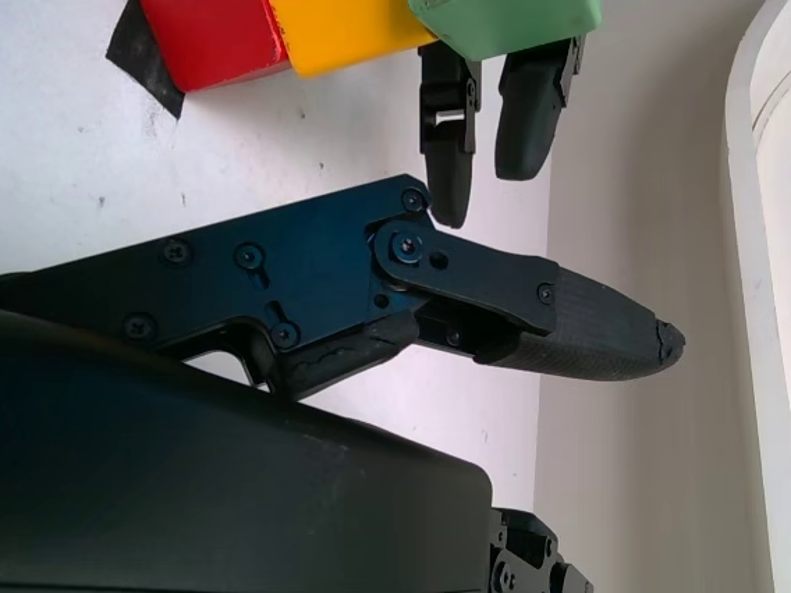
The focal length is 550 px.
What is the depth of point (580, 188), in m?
0.98
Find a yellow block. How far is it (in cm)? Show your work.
Pixel: (329, 34)
Endpoints: (284, 38), (436, 38)
Apparent size = 436 − 284 = 152 px
Actual size ≈ 5.0 cm
Depth = focal length × actual size / apparent size = 550 × 5.0 / 152 = 18.1 cm
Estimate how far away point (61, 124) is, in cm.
15.8
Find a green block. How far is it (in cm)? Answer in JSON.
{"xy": [483, 28], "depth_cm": 16.9}
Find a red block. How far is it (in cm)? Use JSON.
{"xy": [215, 42], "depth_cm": 18.1}
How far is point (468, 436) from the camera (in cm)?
47.1
